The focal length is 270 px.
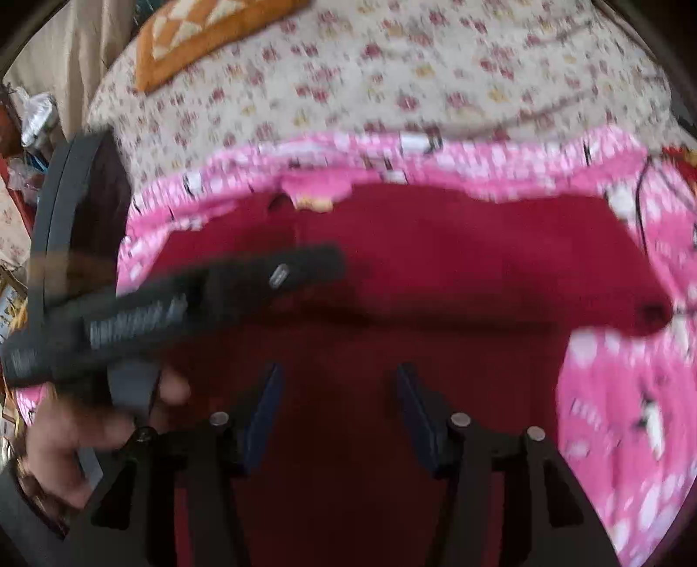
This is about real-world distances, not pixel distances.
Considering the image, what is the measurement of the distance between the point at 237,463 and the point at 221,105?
47.8cm

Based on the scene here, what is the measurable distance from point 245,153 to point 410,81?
0.799ft

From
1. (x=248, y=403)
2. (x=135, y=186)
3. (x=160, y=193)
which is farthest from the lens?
(x=135, y=186)

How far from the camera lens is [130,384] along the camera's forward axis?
0.286 feet

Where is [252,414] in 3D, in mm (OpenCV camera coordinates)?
(-27, 38, 77)

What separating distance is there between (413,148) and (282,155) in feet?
0.518

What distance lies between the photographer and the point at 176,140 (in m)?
0.368

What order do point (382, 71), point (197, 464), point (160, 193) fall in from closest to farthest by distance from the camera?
point (197, 464)
point (382, 71)
point (160, 193)

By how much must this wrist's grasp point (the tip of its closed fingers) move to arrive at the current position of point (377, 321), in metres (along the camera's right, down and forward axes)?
(0.019, -0.025, 0.001)

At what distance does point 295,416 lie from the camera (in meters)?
0.108

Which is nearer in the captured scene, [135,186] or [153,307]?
[153,307]

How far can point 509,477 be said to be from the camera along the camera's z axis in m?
0.056

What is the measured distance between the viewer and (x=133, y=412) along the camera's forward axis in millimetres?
88

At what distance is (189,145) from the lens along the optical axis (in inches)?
14.16

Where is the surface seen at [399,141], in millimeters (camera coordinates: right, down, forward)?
(72, -179, 263)

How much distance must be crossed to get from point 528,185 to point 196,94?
52.8cm

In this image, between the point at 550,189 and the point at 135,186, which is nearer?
the point at 550,189

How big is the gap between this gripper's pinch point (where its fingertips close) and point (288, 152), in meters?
0.272

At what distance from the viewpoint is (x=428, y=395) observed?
0.263 feet

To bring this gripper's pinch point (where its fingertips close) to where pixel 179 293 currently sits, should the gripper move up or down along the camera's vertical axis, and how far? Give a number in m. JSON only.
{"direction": "up", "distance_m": 0.038}

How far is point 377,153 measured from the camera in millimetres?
269

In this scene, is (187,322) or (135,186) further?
(135,186)

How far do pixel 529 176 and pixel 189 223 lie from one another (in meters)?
0.474

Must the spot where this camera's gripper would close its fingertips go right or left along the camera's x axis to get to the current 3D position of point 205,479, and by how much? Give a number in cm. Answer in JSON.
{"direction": "left", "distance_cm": 3.4}

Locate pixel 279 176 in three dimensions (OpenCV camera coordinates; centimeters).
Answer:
(-7.6, -15.9, 31.9)

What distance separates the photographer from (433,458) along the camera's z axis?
2.36 inches

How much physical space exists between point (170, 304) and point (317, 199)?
0.804ft
